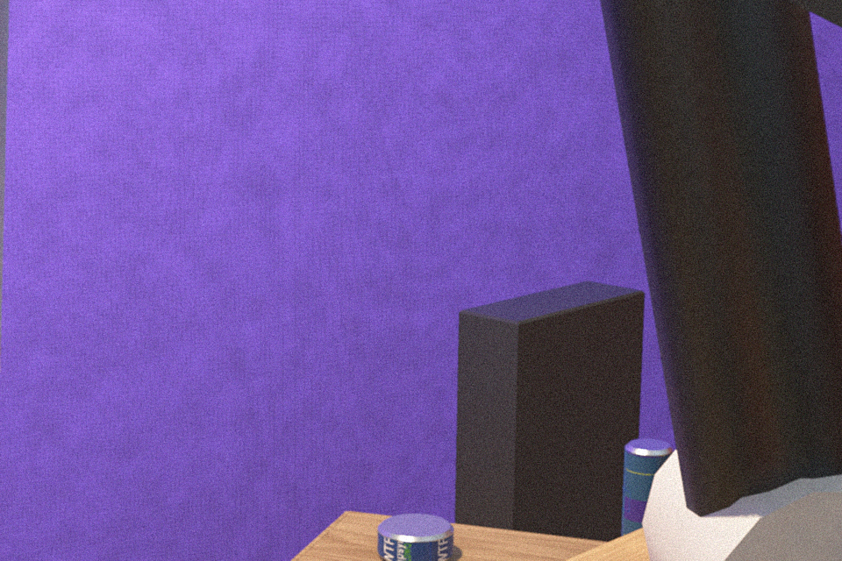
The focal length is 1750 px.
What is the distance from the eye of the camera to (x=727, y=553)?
704 mm

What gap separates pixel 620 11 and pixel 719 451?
0.185 m

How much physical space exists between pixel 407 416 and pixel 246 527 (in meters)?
0.378

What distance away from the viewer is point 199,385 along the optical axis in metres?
3.188

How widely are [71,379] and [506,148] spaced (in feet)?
3.096

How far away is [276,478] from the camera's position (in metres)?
3.296

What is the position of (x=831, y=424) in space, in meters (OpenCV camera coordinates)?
(0.168, 0.059, 0.717)

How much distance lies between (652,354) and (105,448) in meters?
1.174

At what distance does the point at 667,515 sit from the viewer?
0.784m

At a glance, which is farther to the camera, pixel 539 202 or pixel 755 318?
pixel 539 202

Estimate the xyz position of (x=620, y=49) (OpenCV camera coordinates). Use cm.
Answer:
(8.0, -9.3, 70.4)

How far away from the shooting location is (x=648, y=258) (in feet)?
2.403

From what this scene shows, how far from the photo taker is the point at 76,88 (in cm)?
298.1

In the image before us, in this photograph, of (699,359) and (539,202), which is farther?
(539,202)

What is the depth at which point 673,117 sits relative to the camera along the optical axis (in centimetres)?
69.2

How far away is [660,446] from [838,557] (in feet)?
3.995

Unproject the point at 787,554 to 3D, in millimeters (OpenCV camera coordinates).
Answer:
(147, 110, 705)

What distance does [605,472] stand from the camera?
9.197ft

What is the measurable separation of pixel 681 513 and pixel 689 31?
0.217 m

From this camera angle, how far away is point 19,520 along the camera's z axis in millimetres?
3078
